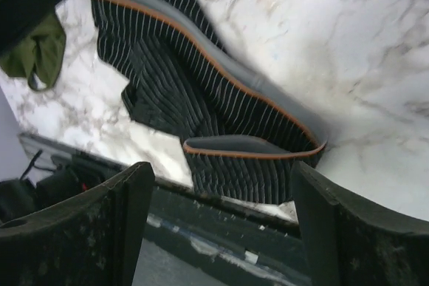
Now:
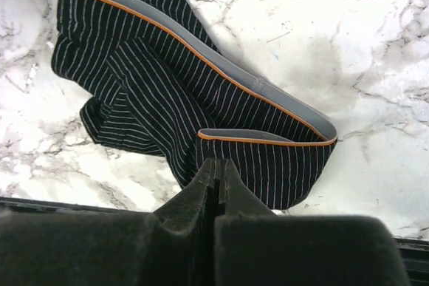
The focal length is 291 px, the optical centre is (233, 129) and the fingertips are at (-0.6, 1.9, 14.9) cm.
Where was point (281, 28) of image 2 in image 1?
[279, 28]
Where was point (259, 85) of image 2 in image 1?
[258, 83]
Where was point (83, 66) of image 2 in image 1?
[119, 56]
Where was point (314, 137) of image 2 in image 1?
[306, 141]
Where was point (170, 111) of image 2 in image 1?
[177, 102]
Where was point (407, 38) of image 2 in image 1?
[408, 44]
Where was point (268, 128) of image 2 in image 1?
[264, 128]
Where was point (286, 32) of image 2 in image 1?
[284, 32]
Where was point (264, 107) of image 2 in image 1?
[261, 106]
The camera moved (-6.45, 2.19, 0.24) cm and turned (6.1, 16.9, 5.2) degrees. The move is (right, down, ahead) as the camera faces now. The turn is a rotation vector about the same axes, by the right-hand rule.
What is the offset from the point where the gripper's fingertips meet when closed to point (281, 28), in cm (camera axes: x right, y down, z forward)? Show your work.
In image 1: (279, 28)
Lens distortion: small
Corrected for the turn = (279, 28) rotated by (-6.1, -16.9, -5.2) degrees = (185, 62)
Parallax in x = 185 - 281 = -96 px
Pixels from centre = 185 - 233 = -48 px
Depth = (focal length × move right - pixels from centre × move ahead) / parallax = (291 × (-6.45) - (-48) × 0.24) / (-96) = (-1876.95 - (-11.52)) / (-96) = -1865.43 / (-96) = 19.4 cm
Right of the camera = (x - centre x) × depth / focal length = (281 - 233) × 19.4 / 291 = 3.2 cm
Down from the camera = (y - centre y) × depth / focal length = (28 - 129) × 19.4 / 291 = -6.7 cm
From the fingertips = (right, down, depth) - fingertips = (3.2, -6.7, 19.4) - (-0.6, 1.9, 14.9) = (3.8, -8.6, 4.5) cm
Between the fingers? no
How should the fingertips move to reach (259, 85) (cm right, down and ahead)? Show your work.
In image 1: (258, 83)
Lens distortion: small
Corrected for the turn = (258, 83) rotated by (-6.1, -16.9, -5.2) degrees = (168, 116)
Parallax in x = 168 - 259 = -91 px
Pixels from centre = 168 - 233 = -65 px
Depth = (focal length × move right - pixels from centre × move ahead) / parallax = (291 × (-6.45) - (-65) × 0.24) / (-91) = (-1876.95 - (-15.6)) / (-91) = -1861.35 / (-91) = 20.5 cm
Right of the camera = (x - centre x) × depth / focal length = (259 - 233) × 20.5 / 291 = 1.8 cm
Down from the camera = (y - centre y) × depth / focal length = (85 - 129) × 20.5 / 291 = -3.1 cm
From the fingertips = (right, down, depth) - fingertips = (1.8, -3.1, 20.5) - (-0.6, 1.9, 14.9) = (2.4, -5.0, 5.6) cm
Between the fingers? no
